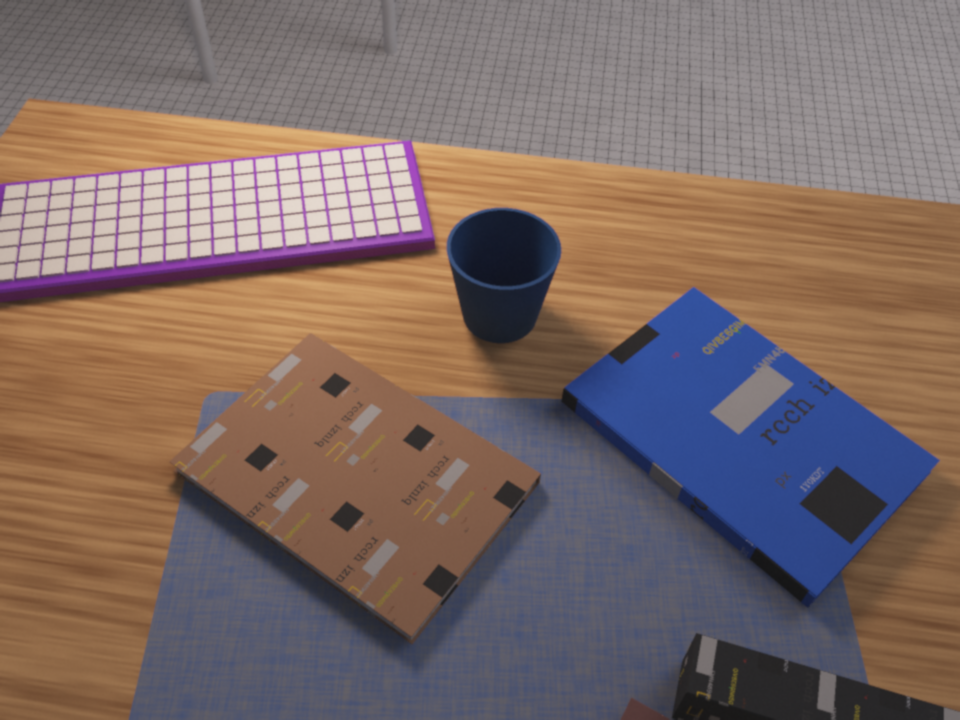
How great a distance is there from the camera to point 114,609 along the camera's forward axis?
593 mm

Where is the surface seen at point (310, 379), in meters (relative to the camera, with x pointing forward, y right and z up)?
(0.691, -0.123, -0.014)

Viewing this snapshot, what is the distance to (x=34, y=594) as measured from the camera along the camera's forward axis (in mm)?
598

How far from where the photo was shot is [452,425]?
0.669 m

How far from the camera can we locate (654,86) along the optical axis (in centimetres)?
197.3

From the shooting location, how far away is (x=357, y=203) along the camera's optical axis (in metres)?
0.802

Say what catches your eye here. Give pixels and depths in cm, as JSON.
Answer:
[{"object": "book", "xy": [359, 482], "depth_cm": 63.8}]

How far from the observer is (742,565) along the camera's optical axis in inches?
24.47

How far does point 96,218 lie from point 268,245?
148 millimetres

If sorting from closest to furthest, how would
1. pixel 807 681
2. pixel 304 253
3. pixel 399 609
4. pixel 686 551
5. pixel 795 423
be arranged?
1. pixel 807 681
2. pixel 399 609
3. pixel 686 551
4. pixel 795 423
5. pixel 304 253

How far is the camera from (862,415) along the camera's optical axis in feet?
2.226

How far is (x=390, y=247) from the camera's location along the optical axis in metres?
0.780

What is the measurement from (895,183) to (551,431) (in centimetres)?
139.5

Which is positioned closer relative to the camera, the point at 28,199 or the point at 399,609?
the point at 399,609

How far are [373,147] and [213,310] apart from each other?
0.215m

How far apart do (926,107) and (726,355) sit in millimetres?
1531

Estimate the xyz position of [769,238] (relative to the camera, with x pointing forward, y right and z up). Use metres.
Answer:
(0.812, 0.248, 0.104)

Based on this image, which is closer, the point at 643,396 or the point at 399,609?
the point at 399,609
